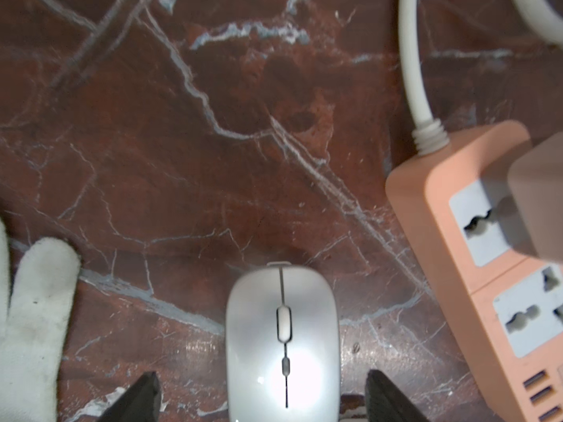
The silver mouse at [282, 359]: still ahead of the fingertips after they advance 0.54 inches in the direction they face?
yes
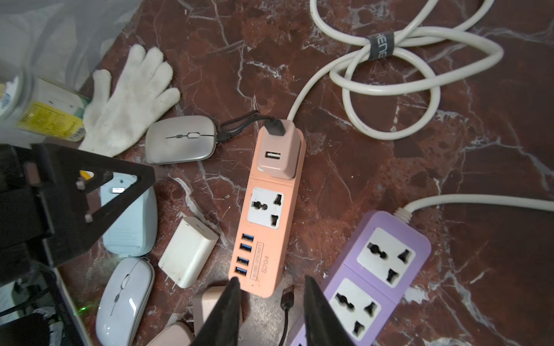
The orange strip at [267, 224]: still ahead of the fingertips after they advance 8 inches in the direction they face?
no
